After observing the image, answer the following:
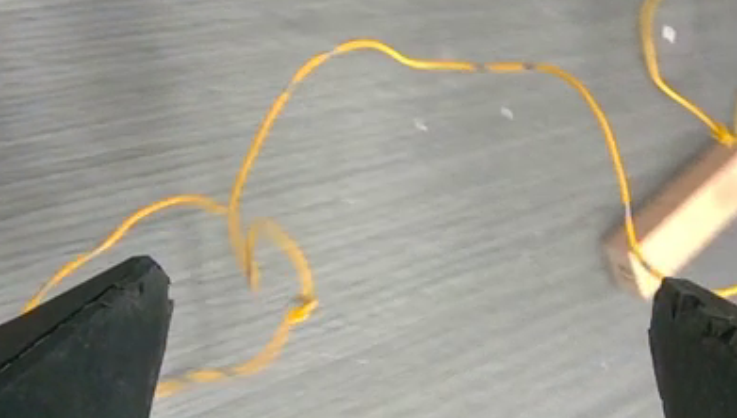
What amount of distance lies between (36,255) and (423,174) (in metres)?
0.114

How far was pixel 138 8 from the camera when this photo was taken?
0.203m

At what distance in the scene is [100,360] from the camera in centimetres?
12.1

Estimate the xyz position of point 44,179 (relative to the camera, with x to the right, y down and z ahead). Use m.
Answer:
(-0.078, -0.007, 0.203)

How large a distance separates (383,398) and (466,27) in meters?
0.125

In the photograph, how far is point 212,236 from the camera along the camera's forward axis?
0.229m

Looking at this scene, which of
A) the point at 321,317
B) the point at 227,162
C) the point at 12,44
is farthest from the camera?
the point at 321,317

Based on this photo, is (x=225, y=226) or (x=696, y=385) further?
(x=225, y=226)

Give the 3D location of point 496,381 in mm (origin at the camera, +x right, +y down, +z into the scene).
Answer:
(48, 64, 301)

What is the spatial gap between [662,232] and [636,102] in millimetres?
51

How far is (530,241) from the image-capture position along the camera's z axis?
0.291 meters

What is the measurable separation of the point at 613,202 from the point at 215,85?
0.164m

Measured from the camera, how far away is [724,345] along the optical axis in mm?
110

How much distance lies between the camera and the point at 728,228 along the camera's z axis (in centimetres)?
35.0

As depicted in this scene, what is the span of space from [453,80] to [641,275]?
11.4cm

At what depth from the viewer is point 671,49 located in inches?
11.91

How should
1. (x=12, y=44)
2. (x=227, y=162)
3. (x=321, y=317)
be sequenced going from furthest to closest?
(x=321, y=317) → (x=227, y=162) → (x=12, y=44)

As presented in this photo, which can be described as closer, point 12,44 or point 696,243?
point 12,44

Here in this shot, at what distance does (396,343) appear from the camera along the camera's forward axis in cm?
27.2

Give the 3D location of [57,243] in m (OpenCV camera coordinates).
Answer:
(-0.077, 0.009, 0.209)

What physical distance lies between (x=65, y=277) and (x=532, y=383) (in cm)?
17.8

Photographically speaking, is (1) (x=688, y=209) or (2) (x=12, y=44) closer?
(2) (x=12, y=44)

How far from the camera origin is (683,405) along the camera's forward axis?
127 millimetres
